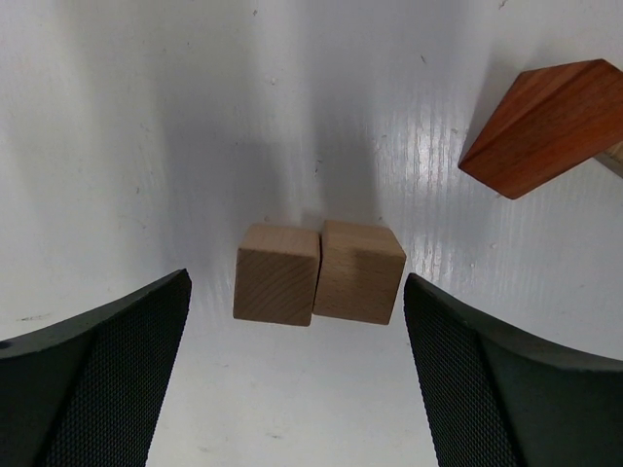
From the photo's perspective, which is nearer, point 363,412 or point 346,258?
point 346,258

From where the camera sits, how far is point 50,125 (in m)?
0.151

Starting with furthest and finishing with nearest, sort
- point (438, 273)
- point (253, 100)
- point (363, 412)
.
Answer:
point (363, 412) → point (438, 273) → point (253, 100)

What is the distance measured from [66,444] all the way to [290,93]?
0.127m

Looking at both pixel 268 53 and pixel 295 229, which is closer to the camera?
pixel 268 53

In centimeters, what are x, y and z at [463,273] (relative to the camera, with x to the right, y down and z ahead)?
(6.9, 1.7, 17.0)

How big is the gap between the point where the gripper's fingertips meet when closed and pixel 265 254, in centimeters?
2.1

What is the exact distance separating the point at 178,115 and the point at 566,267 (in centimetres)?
17.8

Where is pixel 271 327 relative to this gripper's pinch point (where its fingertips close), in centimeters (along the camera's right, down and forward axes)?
(-1.3, 2.6, 3.1)

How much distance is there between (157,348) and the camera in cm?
11.9

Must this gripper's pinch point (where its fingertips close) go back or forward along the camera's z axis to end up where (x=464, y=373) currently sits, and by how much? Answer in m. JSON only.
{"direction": "back", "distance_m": 0.058}

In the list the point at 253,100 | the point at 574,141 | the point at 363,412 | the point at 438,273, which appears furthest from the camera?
the point at 363,412

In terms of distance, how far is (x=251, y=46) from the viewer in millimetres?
141

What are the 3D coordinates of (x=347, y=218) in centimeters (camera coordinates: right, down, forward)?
(1.6, -0.7, 16.2)

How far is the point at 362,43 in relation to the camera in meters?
0.141

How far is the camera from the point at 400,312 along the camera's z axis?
177mm

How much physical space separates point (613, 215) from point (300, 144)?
0.448 feet

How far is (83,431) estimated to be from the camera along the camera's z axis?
3.20 inches

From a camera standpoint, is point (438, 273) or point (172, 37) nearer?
point (172, 37)

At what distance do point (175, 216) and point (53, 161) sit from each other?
0.054 meters

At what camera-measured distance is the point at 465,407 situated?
9.1 cm

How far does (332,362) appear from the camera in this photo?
186 millimetres

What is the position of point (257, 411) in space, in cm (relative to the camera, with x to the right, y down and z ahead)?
(-2.7, 9.1, 19.7)

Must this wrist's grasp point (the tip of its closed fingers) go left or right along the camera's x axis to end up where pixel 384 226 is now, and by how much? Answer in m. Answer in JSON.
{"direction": "right", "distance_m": 0.038}

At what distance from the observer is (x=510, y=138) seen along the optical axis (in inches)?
5.28

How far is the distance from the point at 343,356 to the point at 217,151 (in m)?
0.112

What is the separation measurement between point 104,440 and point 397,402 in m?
0.145
